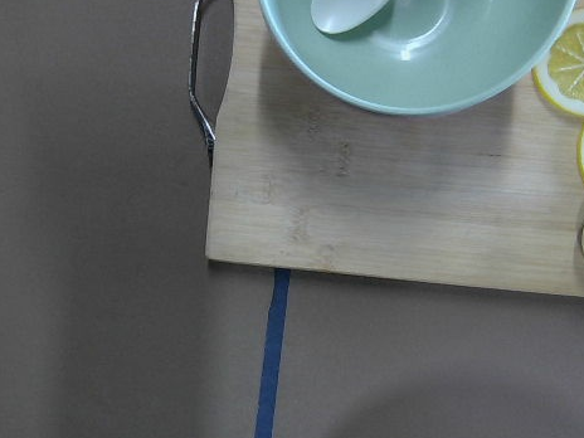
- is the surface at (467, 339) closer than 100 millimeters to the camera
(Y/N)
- N
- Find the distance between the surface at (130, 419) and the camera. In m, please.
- 0.342 meters
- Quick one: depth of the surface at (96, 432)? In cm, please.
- 34.3 centimeters
